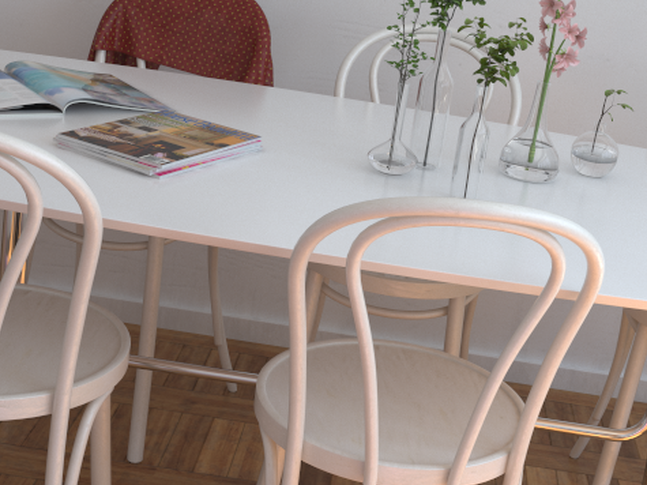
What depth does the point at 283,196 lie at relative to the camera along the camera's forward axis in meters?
1.76

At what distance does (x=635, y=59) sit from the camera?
2.83 metres

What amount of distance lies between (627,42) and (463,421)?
140 centimetres

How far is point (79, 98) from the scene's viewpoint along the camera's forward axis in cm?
203

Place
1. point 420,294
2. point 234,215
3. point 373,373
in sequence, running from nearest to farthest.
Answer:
point 373,373 < point 234,215 < point 420,294

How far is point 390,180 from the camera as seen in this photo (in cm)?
192

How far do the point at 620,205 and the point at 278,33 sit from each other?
1.19 m

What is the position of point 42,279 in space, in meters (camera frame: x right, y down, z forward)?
(-0.71, 0.09, 3.16)

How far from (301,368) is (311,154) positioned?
20.8 inches

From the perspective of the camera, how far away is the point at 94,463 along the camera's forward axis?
6.52 ft

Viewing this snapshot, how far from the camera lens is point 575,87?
287 cm

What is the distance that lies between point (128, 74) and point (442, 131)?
709 millimetres

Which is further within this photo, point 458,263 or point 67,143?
point 67,143

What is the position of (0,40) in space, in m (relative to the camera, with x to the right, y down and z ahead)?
(-0.78, -0.49, 2.97)

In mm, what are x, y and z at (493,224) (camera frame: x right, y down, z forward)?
(195, -21, 1375)

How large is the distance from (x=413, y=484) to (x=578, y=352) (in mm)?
1576

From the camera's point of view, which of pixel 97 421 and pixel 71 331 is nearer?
pixel 71 331

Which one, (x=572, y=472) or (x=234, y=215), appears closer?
(x=234, y=215)

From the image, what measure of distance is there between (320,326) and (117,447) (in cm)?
72

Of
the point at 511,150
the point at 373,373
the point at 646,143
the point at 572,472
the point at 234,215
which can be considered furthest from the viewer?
the point at 646,143

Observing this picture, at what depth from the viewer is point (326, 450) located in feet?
5.30

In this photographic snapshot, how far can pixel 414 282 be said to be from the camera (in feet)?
7.32

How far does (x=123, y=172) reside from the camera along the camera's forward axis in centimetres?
177
